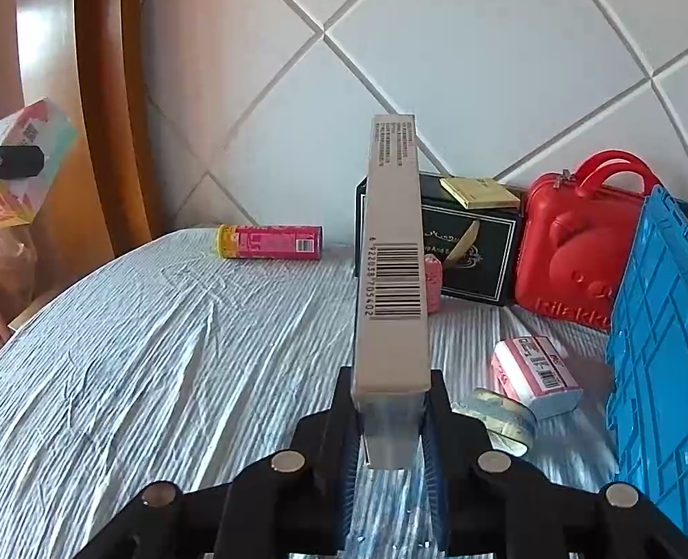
[INFO] range to the spot at pixel (x=171, y=219): 1079 mm
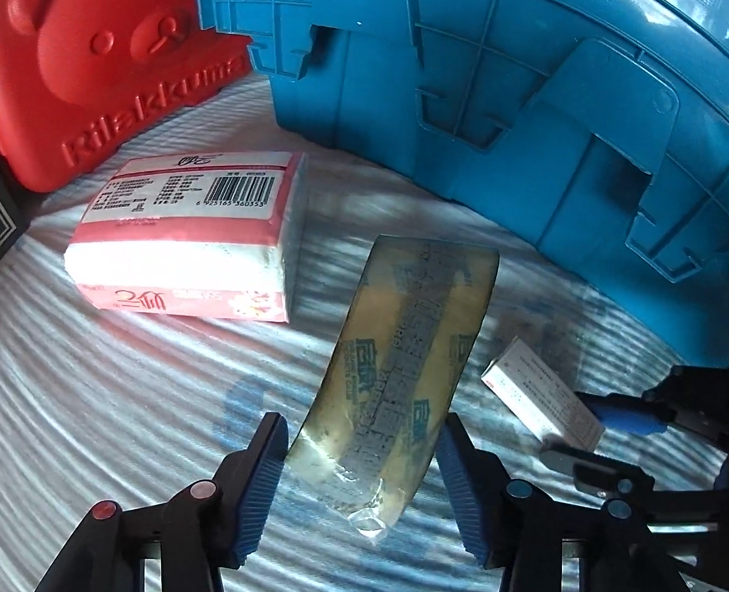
[INFO] range to the spot at pixel (x=244, y=467): 83 mm
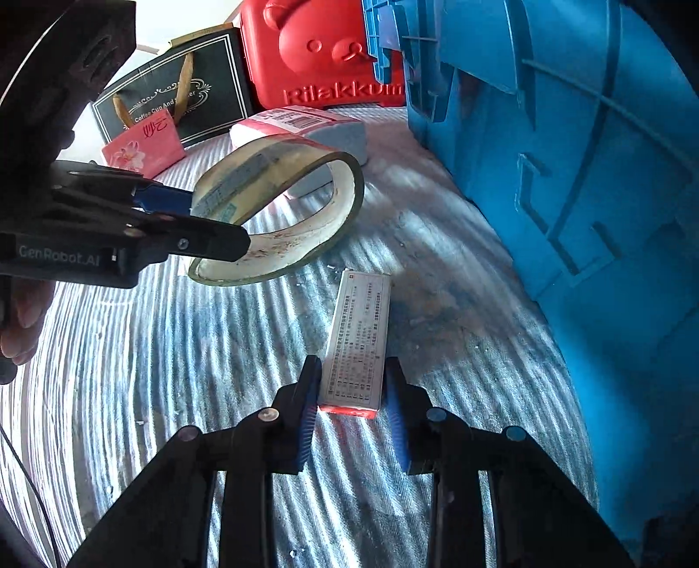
[INFO] range to the spot at pixel (x=502, y=327): 137 mm
